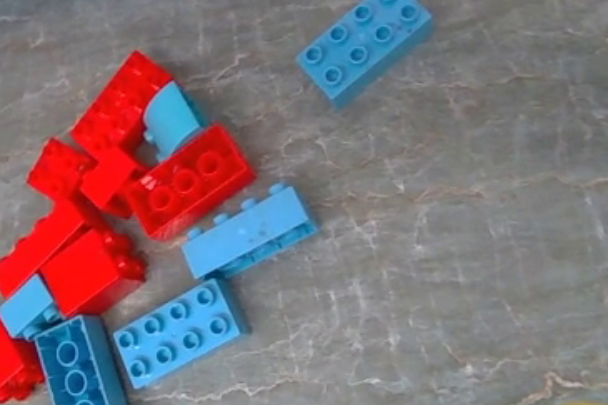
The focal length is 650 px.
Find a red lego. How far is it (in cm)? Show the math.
Pixel: (210, 169)
Edges: (138, 220), (239, 149)
Span in pixels = √((239 - 138)² + (220 - 149)²) = 123 px
Physical span ≈ 6.6 cm
Depth = focal length · physical span / span in pixels = 650 · 6.6 / 123 = 34.9 cm
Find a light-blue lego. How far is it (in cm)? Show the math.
Pixel: (387, 25)
Edges: (317, 85), (417, 0)
Span in pixels = √((417 - 317)² + (85 - 0)²) = 131 px
Physical span ≈ 6.4 cm
Depth = focal length · physical span / span in pixels = 650 · 6.4 / 131 = 31.8 cm
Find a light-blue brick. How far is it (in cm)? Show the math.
Pixel: (269, 225)
Edges: (189, 265), (304, 204)
Span in pixels = √((304 - 189)² + (265 - 204)²) = 130 px
Physical span ≈ 6.4 cm
Depth = focal length · physical span / span in pixels = 650 · 6.4 / 130 = 32.0 cm
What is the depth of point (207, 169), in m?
0.344
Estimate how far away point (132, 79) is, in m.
0.372
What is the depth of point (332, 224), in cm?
33.3
